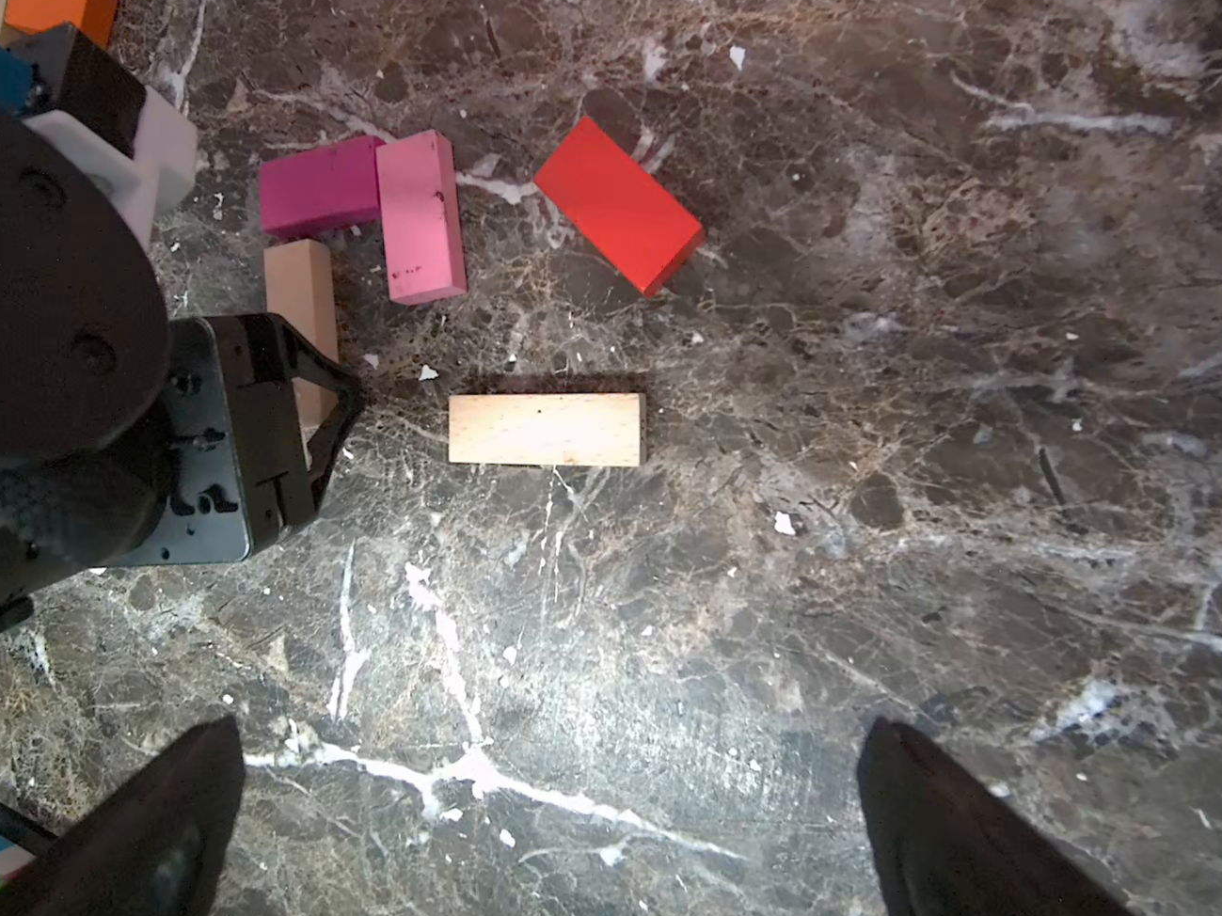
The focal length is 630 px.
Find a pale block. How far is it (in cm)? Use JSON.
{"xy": [546, 428], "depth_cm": 23.6}
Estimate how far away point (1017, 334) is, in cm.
20.1
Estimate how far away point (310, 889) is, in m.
0.28
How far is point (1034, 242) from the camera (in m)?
0.20
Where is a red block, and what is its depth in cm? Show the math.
Position in the image: (618, 203)
Edge pixels: (557, 149), (679, 264)
Size in pixels = sqrt((679 - 557)^2 + (264 - 149)^2) = 168 px
Actual size ≈ 6.2 cm
Distance from the camera = focal length * actual size / size in pixels = 630 * 6.2 / 168 = 23.2 cm
